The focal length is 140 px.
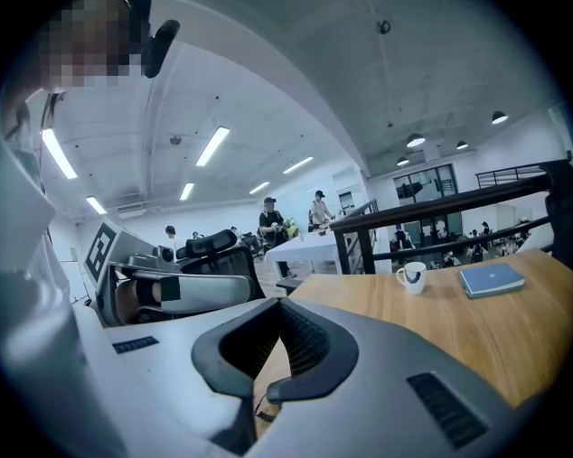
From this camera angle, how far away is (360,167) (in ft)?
12.227

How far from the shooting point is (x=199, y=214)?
4554 mm

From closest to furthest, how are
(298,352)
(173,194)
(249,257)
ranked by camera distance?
(298,352) < (249,257) < (173,194)

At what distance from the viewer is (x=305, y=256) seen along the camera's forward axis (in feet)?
4.921

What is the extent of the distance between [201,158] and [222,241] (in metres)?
2.294

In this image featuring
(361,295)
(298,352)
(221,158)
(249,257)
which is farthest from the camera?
(221,158)

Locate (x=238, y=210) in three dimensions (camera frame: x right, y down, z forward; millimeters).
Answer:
(-1998, -786, 5444)

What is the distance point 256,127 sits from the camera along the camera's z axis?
2818 millimetres

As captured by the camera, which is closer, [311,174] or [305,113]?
[305,113]

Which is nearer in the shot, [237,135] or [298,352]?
[298,352]

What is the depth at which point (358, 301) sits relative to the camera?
430 mm

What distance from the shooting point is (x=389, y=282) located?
0.457m

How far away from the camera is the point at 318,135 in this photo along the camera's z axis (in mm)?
3641

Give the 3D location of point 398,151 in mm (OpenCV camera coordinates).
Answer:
(4290, -2986, 3979)

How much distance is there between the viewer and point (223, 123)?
92.87 inches

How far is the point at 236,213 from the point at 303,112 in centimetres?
422.7

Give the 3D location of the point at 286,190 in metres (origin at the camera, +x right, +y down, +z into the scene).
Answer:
(0.019, -1.550, 5.329)

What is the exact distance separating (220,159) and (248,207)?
245.1cm

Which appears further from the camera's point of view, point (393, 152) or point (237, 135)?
point (393, 152)

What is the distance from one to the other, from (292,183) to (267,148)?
1776 millimetres

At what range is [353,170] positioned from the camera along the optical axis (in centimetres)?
422.0

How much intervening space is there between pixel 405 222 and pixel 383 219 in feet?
0.362

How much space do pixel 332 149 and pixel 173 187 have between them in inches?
223.94
